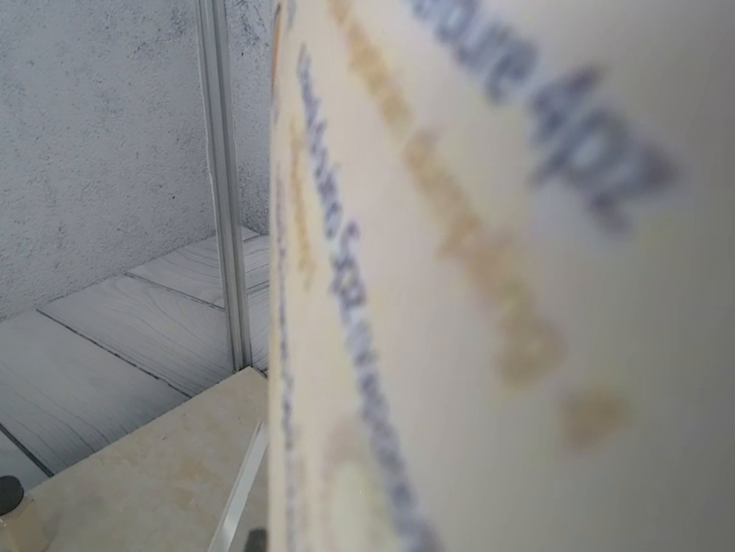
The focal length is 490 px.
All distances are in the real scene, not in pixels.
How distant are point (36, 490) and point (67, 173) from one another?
0.387m

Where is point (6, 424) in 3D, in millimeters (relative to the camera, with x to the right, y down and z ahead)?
(-483, 186, 586)

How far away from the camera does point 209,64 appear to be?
25.38 inches

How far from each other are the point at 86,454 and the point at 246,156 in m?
0.485

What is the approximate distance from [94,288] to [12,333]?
0.116 metres

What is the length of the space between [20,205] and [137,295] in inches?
8.14

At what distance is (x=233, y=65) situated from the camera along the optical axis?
671 mm

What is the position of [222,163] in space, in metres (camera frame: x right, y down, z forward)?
(-0.223, -0.157, 0.708)

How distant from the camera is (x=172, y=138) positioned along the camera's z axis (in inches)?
26.48

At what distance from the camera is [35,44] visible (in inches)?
19.69

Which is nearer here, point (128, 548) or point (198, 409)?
point (128, 548)

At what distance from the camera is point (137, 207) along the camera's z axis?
0.663m

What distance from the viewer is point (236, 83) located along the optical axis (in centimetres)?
68.2

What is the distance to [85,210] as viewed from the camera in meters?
0.605

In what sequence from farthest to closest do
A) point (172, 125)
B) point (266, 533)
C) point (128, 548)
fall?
point (172, 125) → point (128, 548) → point (266, 533)

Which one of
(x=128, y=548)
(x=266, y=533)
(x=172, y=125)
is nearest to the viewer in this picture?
(x=266, y=533)

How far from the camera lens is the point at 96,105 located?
22.60 inches

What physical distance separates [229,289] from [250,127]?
0.246m

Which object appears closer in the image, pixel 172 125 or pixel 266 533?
pixel 266 533

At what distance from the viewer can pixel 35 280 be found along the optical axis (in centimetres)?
58.0

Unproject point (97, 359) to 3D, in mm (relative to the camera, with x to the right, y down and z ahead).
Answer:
(-399, 116, 668)

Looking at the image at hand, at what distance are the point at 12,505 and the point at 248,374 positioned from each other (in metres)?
0.373
